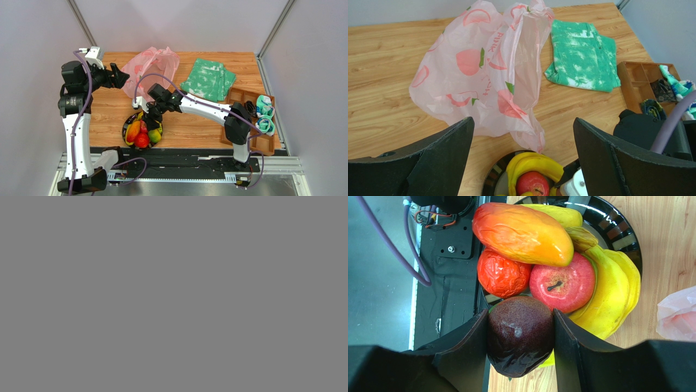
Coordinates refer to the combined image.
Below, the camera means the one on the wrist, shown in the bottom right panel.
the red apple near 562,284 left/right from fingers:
4.9 cm right
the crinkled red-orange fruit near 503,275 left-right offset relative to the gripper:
1.9 cm left
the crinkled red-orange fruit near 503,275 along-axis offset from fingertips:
6.9 cm
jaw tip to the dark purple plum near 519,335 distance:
3.9 cm
